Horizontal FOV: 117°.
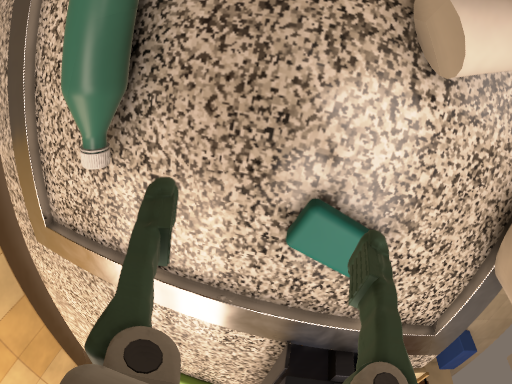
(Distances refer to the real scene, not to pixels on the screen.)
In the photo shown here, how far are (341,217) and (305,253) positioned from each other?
48 millimetres

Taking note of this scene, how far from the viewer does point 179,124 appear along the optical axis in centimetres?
22.2

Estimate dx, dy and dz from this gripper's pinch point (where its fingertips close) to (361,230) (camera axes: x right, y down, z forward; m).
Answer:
(0.089, 0.016, 0.079)

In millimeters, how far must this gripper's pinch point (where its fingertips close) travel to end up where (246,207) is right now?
114

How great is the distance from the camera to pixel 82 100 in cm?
16.4

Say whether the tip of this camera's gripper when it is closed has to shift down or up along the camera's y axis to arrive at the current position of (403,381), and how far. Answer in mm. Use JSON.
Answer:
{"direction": "down", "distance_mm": 36}

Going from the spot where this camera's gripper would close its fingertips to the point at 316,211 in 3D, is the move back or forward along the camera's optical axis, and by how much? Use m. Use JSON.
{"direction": "forward", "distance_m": 0.073}

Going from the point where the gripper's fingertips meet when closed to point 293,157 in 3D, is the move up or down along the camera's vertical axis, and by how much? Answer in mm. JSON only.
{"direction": "up", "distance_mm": 49}

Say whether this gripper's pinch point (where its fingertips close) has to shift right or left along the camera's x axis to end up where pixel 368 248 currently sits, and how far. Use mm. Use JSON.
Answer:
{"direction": "right", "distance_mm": 50}

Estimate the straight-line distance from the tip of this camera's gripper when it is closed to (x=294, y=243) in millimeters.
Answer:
98

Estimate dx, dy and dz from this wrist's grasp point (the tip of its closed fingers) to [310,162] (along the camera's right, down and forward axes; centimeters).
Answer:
(4.0, -4.5, 8.1)

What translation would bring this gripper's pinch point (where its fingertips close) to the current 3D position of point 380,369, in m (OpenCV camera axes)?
(0.028, 0.032, -0.081)

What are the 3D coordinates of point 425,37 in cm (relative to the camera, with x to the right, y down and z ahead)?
(13.2, -12.0, 13.8)

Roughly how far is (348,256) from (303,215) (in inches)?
2.38

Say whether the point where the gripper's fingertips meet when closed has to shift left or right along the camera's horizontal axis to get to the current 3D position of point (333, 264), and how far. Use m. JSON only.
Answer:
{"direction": "right", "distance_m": 0.067}

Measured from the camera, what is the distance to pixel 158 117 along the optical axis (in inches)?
8.76

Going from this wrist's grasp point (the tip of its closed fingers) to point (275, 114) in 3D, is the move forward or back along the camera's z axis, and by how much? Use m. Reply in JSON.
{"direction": "forward", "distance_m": 0.069}

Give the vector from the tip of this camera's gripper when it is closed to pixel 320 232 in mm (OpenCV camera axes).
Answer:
(49, 17, 80)

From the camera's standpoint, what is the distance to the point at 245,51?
0.605ft

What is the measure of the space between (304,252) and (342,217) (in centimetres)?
4.8
